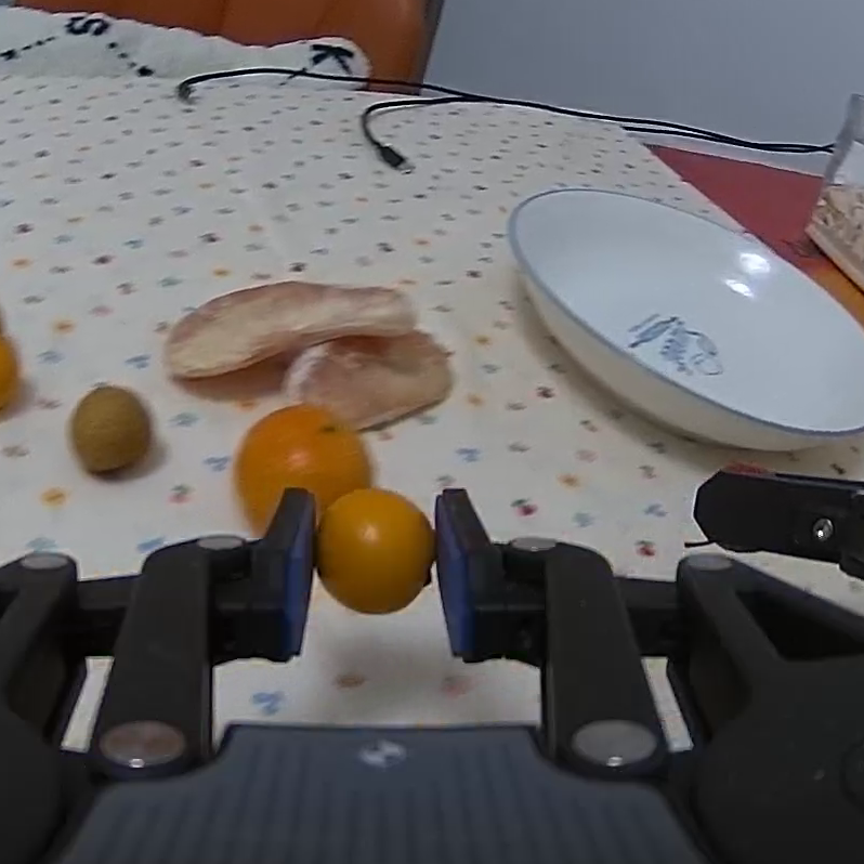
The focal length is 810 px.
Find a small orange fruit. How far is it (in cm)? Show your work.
Pixel: (376, 548)
Edge pixels: (376, 487), (376, 614)
Size in pixels = 614 − 487 = 127 px
Actual size ≈ 2.3 cm
Depth = focal length × actual size / size in pixels = 810 × 2.3 / 127 = 14.7 cm
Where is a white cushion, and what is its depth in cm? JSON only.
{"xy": [130, 44], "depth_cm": 80.6}
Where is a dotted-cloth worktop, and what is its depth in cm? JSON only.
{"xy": [65, 201], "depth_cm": 37.8}
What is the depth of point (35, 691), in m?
0.07
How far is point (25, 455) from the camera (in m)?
0.24
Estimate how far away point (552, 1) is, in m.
1.53
